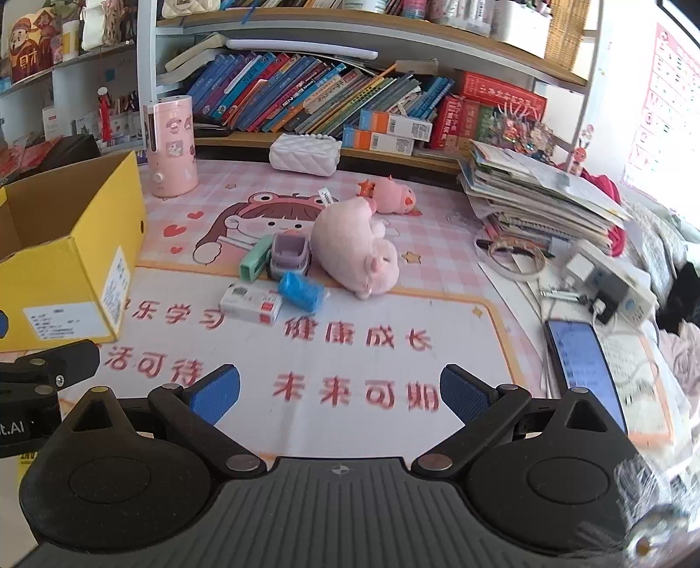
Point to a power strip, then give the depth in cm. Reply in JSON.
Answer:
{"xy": [608, 280], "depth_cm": 33.7}

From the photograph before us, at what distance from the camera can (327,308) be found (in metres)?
0.324

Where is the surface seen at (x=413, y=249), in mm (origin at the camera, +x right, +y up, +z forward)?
(100, 55, 426)

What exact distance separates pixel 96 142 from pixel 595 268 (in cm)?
118.0

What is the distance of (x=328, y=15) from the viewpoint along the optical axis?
44.0 cm

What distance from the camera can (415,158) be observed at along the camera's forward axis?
621mm

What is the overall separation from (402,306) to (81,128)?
106.3 cm

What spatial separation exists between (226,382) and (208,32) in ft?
2.820

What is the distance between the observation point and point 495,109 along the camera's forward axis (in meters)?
0.627

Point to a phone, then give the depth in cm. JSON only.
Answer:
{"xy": [578, 358], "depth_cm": 27.6}

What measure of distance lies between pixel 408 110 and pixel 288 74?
268 mm

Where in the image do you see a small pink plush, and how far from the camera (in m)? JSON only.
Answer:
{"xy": [392, 201], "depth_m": 0.473}

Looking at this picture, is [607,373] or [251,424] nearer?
[251,424]

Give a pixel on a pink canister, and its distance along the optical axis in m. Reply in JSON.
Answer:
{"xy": [171, 147], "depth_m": 0.426}

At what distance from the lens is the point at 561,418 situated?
0.064 m

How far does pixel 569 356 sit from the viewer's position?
27.9cm

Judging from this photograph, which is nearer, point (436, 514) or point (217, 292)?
point (436, 514)

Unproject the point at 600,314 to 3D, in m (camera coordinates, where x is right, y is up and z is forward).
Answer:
(0.348, -0.031, 0.331)

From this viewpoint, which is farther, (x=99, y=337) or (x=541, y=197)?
(x=541, y=197)

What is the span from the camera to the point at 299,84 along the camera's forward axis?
0.590 meters

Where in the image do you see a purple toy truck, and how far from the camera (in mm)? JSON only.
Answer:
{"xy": [289, 256], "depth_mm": 339}

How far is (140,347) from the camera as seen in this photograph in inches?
10.12

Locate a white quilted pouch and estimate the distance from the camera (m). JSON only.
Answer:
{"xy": [305, 154], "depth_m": 0.542}
